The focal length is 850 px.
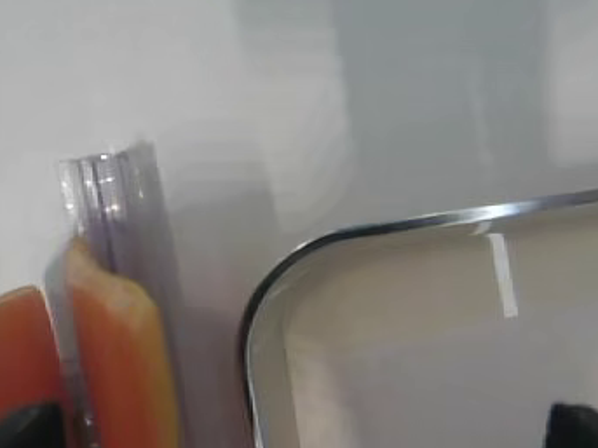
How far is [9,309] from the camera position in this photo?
0.572ft

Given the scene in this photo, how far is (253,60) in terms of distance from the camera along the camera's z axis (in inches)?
7.94

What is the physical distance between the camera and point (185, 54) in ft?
0.660

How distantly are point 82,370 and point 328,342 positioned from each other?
6.0cm

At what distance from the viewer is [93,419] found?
202mm

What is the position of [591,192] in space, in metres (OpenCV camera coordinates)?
(0.069, -0.007, 0.201)

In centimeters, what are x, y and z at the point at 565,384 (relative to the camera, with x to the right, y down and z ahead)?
(6.7, 4.1, 21.6)

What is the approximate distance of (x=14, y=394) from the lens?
165 mm

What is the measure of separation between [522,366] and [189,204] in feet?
0.304

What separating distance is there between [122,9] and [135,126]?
1.05 inches

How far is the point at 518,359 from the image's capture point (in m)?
0.215

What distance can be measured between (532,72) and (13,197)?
0.417ft

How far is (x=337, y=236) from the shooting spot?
19.8 cm

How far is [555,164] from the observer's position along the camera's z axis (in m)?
0.207

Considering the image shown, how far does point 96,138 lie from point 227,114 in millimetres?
31

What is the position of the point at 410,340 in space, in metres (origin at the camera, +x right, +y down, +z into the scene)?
(0.028, 0.029, 0.213)

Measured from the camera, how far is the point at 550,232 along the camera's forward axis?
211mm

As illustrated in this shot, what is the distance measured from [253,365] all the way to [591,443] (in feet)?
0.390
